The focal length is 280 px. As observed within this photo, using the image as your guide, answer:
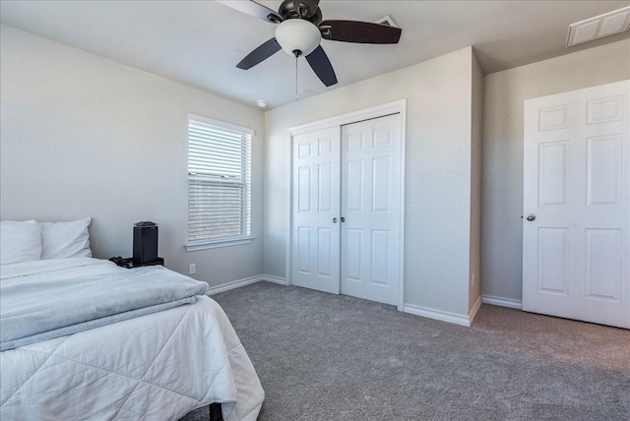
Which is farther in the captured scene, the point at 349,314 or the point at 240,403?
the point at 349,314

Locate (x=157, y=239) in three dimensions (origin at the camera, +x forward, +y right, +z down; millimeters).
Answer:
(2918, -1623, 300)

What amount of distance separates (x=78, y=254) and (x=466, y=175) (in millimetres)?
3394

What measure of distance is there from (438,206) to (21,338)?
9.34 feet

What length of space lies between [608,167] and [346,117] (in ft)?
8.30

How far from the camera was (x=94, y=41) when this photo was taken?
2443 millimetres

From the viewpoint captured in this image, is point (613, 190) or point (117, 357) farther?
point (613, 190)

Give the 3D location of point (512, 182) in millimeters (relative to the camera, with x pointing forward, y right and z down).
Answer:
(3055, 2136, -304)

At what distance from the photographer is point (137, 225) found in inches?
107

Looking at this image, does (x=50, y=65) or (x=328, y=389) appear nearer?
(x=328, y=389)

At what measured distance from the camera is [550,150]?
2.78 m

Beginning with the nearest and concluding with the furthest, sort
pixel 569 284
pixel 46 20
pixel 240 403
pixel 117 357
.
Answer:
pixel 117 357, pixel 240 403, pixel 46 20, pixel 569 284

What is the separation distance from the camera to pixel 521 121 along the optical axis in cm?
299

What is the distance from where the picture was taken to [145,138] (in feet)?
9.84

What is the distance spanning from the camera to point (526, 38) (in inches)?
96.5

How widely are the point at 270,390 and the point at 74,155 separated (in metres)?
2.61

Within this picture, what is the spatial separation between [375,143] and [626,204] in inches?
90.0

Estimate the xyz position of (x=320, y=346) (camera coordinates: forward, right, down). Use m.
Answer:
(2.20, 0.04, 1.06)

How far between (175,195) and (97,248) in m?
0.91

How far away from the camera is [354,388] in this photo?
1.69 m

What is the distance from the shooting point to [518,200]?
3.02 m

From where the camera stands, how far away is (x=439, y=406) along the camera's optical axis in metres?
1.53

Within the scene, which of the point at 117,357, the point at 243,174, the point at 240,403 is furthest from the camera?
the point at 243,174
